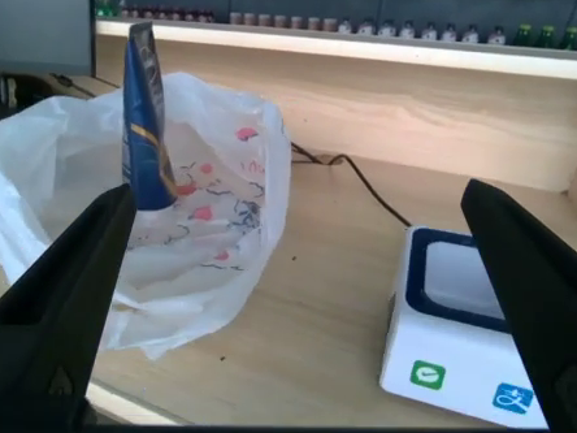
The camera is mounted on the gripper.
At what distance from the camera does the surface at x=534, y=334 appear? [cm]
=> 9.3
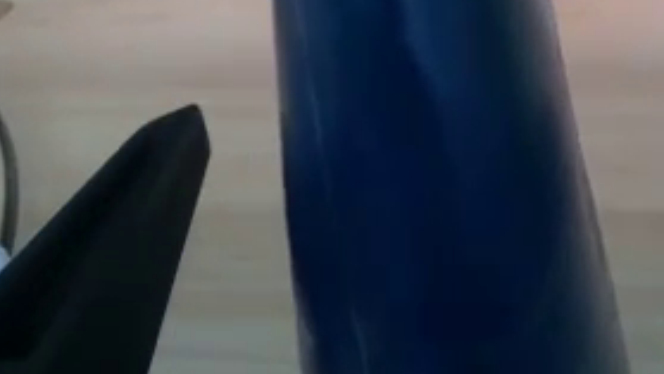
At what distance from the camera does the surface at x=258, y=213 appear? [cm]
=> 30.3
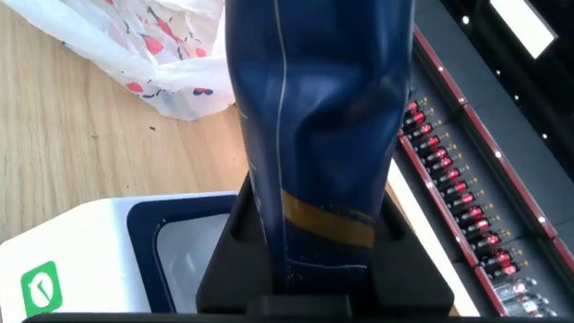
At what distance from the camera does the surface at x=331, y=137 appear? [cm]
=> 5.2
